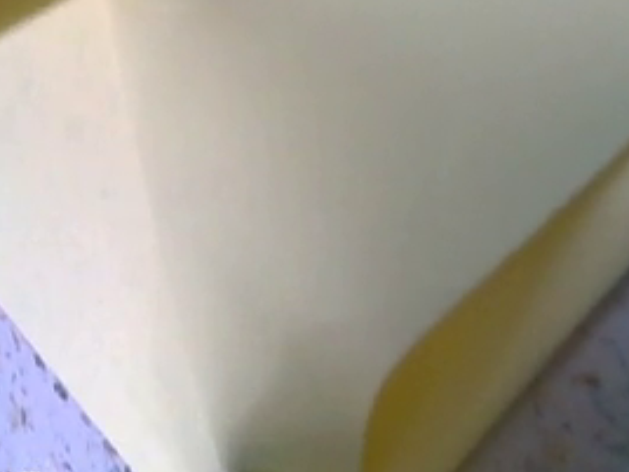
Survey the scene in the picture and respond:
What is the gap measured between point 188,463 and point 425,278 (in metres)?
0.04

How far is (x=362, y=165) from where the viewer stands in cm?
7.5

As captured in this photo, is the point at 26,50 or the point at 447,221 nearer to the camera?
the point at 447,221

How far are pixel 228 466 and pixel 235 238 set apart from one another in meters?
0.03

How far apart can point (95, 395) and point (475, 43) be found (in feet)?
0.22

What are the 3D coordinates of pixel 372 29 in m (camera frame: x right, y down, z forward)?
(0.004, -0.016, 0.071)

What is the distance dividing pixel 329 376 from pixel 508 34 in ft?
0.12

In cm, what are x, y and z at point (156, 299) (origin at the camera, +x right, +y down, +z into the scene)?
(-1.7, 0.7, 9.7)

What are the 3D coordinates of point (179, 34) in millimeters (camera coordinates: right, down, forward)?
(-13, -19, 84)

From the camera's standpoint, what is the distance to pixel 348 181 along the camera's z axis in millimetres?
76

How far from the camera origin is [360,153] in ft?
0.25

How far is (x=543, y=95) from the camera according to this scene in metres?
0.06

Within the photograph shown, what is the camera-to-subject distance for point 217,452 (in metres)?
0.10

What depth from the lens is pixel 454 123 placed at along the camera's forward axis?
6.9 cm

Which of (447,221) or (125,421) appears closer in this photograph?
(447,221)

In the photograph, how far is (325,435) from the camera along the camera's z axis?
86 millimetres

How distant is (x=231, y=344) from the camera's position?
9.1 centimetres

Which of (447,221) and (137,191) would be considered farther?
(137,191)

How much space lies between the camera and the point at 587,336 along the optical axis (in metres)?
0.07
